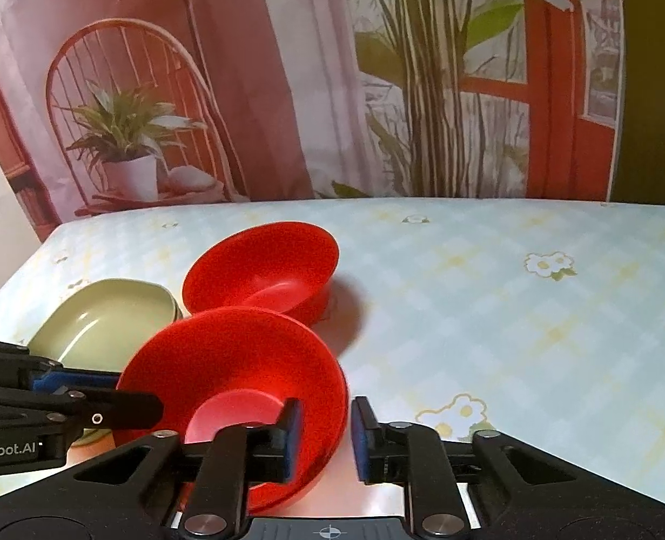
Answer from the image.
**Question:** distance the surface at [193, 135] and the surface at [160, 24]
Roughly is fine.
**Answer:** The distance from the surface at [193, 135] to the surface at [160, 24] is 18 cm.

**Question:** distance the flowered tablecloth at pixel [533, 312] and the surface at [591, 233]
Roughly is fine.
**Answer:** The distance from the flowered tablecloth at pixel [533, 312] to the surface at [591, 233] is 14 cm.

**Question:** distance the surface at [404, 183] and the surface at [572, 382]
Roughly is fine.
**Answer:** The distance from the surface at [404, 183] to the surface at [572, 382] is 34 cm.

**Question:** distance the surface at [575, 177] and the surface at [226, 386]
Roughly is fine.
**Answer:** The distance from the surface at [575, 177] to the surface at [226, 386] is 43 cm.

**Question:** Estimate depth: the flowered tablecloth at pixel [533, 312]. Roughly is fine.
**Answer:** In this image, the depth of the flowered tablecloth at pixel [533, 312] is roughly 26 cm.

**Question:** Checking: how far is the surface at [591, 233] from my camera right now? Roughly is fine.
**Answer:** The camera sees the surface at [591, 233] at a depth of 33 cm.

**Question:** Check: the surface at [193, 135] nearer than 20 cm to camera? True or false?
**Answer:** false

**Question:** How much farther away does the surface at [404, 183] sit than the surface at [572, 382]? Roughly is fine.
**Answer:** Behind the surface at [572, 382], at a greater camera distance, sits the surface at [404, 183], by 29 cm.

